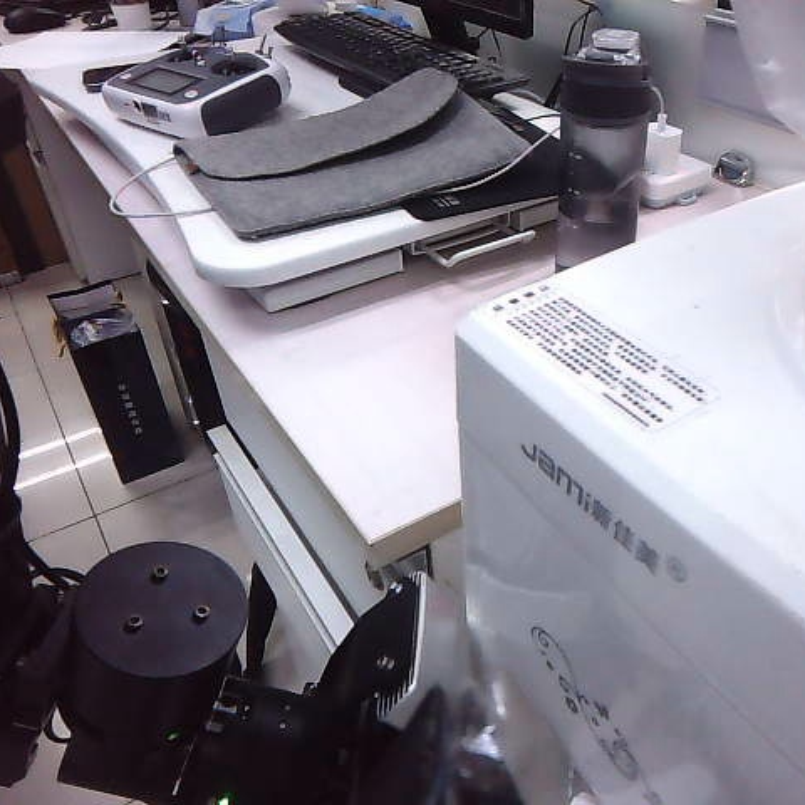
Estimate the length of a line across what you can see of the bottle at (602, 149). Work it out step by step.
Real span: about 6.5 cm
Edge pixels: (562, 148), (644, 151)
Apparent span = sqrt((644 - 562)^2 + (151 - 148)^2) = 82 px
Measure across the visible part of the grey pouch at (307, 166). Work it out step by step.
Real span: about 27.9 cm
Edge pixels: (205, 197), (488, 114)
Apparent span = sqrt((488 - 205)^2 + (197 - 114)^2) = 295 px
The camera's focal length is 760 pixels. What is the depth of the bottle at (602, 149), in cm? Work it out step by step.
Depth = focal length * real span / apparent span = 760 * 6.5 / 82 = 60.2 cm
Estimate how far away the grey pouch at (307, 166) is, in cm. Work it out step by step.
Depth = focal length * real span / apparent span = 760 * 27.9 / 295 = 71.9 cm
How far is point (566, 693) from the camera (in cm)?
26.9
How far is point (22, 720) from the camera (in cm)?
29.6
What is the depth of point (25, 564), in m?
0.300
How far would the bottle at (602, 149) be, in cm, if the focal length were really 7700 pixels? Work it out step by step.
Depth = focal length * real span / apparent span = 7700 * 6.5 / 82 = 610.4 cm
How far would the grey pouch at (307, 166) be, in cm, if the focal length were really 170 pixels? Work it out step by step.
Depth = focal length * real span / apparent span = 170 * 27.9 / 295 = 16.1 cm
